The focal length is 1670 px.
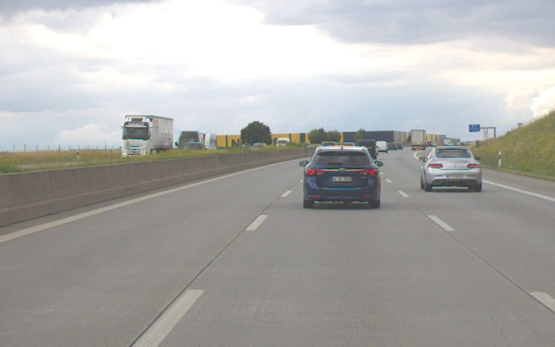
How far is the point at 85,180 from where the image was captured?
38.0m

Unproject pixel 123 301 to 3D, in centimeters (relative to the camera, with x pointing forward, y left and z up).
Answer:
(1564, 144, -119)

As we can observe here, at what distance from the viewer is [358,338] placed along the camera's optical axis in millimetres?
12767

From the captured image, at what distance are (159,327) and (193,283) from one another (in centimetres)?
433

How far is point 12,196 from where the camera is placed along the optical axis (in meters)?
29.9

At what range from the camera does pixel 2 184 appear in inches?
1150

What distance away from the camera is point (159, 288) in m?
17.0

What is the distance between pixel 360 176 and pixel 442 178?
49.2 ft

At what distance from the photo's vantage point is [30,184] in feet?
104

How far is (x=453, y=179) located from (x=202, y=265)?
3039cm

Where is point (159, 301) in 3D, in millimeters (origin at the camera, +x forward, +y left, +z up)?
(15709, 1103, -1196)

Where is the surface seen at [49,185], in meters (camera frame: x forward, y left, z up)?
(33.66, 4.56, -0.25)

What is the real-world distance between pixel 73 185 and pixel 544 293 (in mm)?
21217

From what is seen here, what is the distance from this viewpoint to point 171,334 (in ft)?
42.8

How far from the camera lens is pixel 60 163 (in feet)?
120

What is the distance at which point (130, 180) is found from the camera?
4557 cm
